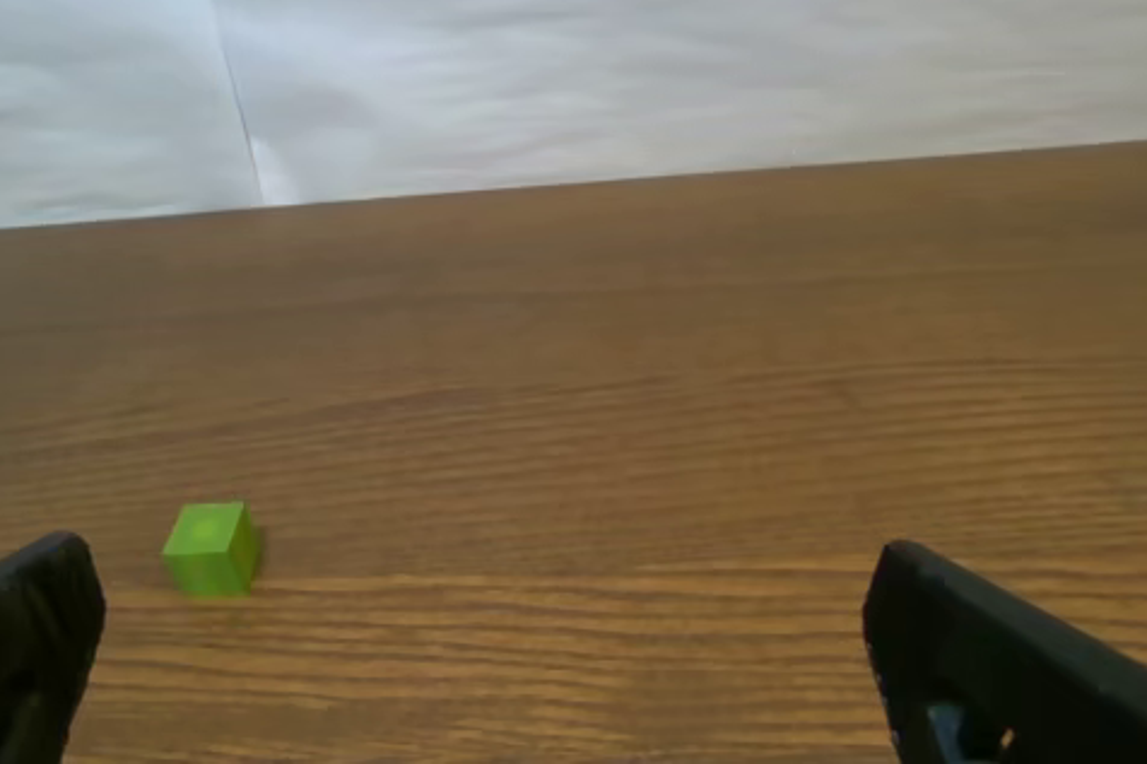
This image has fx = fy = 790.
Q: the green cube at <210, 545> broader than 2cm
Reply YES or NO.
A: YES
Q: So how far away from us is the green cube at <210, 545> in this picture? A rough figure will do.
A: ~31cm
